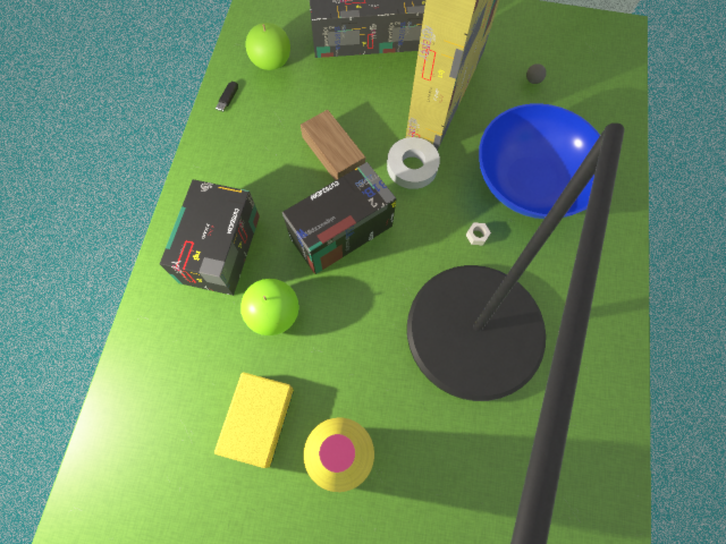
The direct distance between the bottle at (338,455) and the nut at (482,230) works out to 0.374 metres.
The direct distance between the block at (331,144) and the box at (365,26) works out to 0.190 metres.
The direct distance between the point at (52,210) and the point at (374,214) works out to 1.534 metres.
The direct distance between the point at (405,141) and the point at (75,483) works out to 0.581 metres.
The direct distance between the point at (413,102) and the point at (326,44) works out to 0.198 metres.
